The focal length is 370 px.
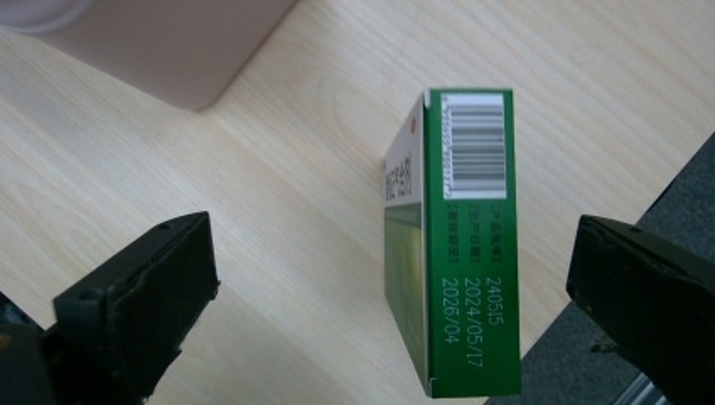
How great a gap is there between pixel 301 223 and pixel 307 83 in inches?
3.79

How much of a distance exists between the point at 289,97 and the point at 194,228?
0.187 m

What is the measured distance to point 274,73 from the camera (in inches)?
9.94

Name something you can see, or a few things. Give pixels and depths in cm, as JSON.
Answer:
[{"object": "carton", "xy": [467, 245], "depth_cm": 10.6}]

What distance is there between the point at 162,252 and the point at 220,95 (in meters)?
0.207

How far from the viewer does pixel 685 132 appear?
0.246 metres

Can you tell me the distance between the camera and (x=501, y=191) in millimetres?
106

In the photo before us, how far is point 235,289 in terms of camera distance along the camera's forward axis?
0.822 ft

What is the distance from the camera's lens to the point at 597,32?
24.9 cm

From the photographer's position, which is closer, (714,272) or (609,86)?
(714,272)

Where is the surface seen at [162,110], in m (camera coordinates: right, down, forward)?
(-0.135, -0.063, 0.253)

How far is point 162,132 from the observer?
0.830 feet

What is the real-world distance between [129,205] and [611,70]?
34.4 cm

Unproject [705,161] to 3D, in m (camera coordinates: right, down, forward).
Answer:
(0.829, -0.097, 0.865)

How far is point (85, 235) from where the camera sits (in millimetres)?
253

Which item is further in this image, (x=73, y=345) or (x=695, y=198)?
(x=695, y=198)

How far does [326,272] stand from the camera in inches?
9.82

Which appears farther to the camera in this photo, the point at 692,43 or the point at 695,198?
the point at 695,198
